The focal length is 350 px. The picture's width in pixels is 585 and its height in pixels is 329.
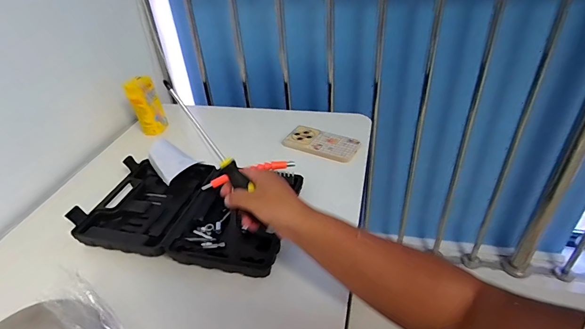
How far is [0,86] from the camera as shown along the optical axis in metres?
0.774

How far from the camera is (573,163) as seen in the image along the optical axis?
1167mm

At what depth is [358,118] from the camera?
85.5 cm

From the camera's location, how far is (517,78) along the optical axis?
1064mm

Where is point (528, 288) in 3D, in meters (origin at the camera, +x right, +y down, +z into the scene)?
(0.790, 0.416, 1.173)

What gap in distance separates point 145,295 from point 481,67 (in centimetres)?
107.7

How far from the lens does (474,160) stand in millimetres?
1283

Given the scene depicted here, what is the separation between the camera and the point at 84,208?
2.598 ft

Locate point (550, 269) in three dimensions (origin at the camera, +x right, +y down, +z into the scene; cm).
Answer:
(89.7, 36.5, 121.7)

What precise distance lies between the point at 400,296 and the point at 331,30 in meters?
0.710

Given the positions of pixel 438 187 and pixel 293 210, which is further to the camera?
pixel 438 187

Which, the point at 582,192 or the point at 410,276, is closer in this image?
the point at 410,276

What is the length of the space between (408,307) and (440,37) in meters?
0.792

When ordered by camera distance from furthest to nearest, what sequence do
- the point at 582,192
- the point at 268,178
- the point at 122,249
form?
the point at 582,192
the point at 122,249
the point at 268,178

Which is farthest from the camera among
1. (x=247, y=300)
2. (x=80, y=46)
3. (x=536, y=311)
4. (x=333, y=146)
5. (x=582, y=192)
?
(x=582, y=192)

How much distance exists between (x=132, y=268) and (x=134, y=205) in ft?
0.420

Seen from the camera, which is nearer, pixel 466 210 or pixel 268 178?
pixel 268 178

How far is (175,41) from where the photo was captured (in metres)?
1.082

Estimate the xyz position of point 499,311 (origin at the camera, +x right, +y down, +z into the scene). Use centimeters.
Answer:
(20.7, 14.7, 34.8)

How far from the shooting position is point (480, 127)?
1.235 metres

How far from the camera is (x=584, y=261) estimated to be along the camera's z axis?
1198 millimetres

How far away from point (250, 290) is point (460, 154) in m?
1.057

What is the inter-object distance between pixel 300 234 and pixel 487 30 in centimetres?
85.3
